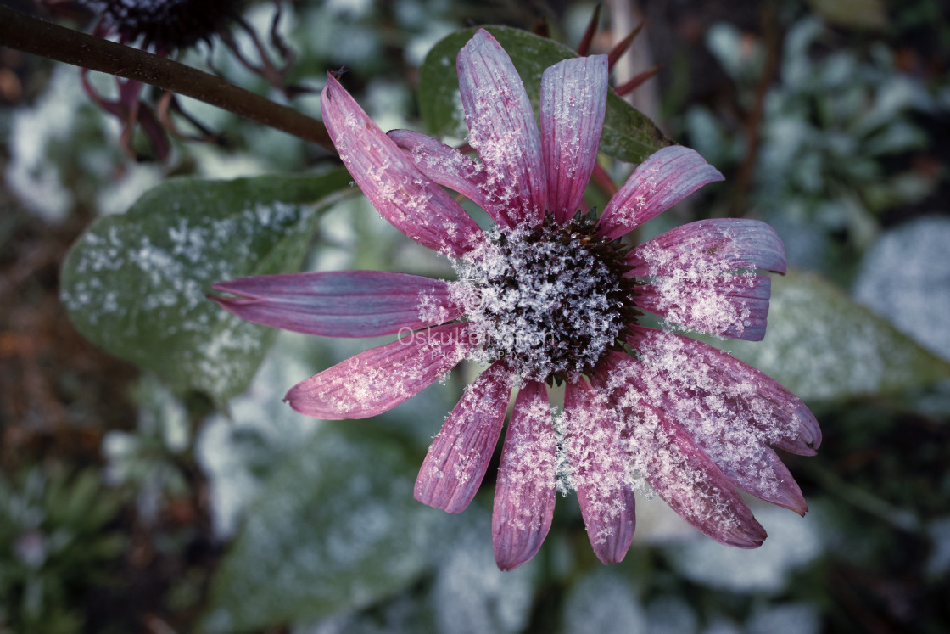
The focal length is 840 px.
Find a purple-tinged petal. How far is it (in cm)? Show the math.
Location: (340, 301)
Endpoints: (211, 298), (460, 309)
Apparent span = √((460 - 211)² + (309 - 298)²) = 249 px
Physical span ≈ 3.8 cm
Depth = focal length × physical span / apparent span = 840 × 3.8 / 249 = 12.8 cm
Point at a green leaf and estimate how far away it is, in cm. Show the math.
Location: (179, 270)
Endpoints: (93, 341), (341, 171)
Apparent span = √((341 - 93)² + (341 - 171)²) = 301 px
Physical span ≈ 5.9 cm
Depth = focal length × physical span / apparent span = 840 × 5.9 / 301 = 16.5 cm
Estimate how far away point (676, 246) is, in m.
0.133
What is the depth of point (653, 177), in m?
0.129
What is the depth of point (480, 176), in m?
0.133
